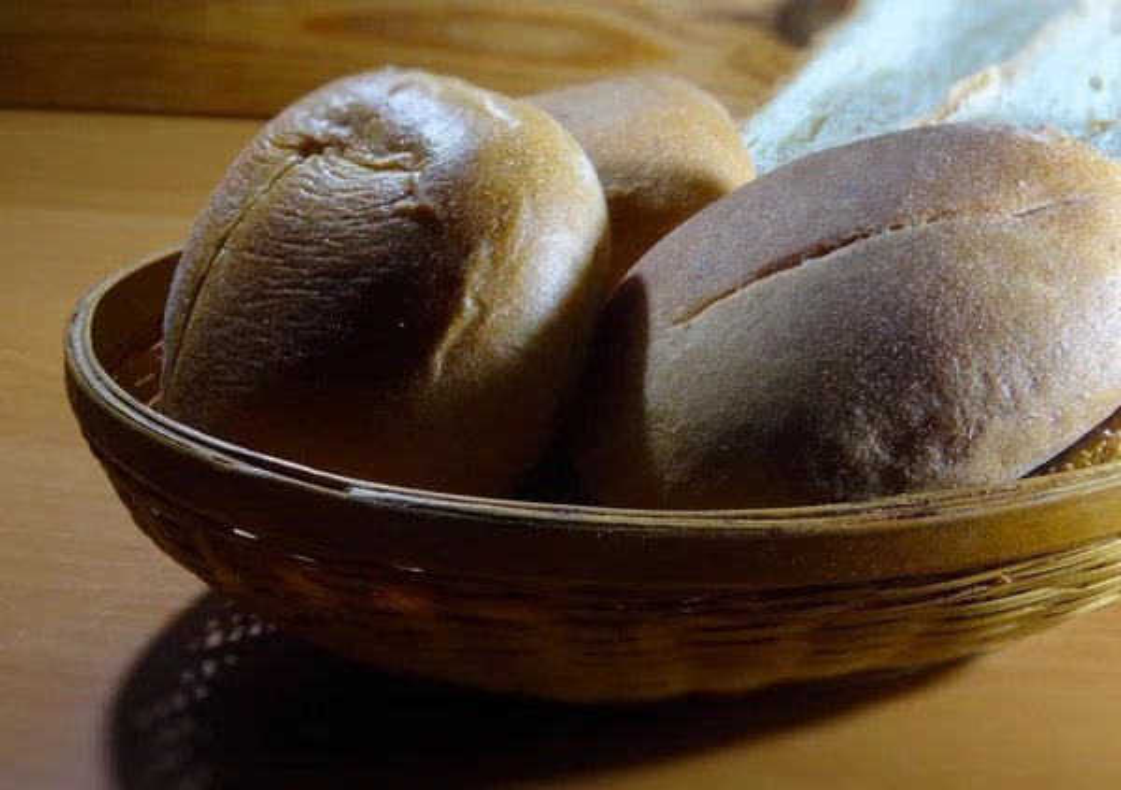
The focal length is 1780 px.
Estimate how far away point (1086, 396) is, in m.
0.327
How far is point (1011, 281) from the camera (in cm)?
32.9
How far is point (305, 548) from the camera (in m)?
0.306
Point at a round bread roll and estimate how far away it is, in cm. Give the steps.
Pixel: (393, 286)
Edges: (161, 406), (595, 182)
Apparent span = √((595 − 161)² + (406 − 182)²) = 488 px
Actual span ≈ 9.5 cm
Distance = focal length × actual span / apparent span = 1780 × 9.5 / 488 = 34.7 cm
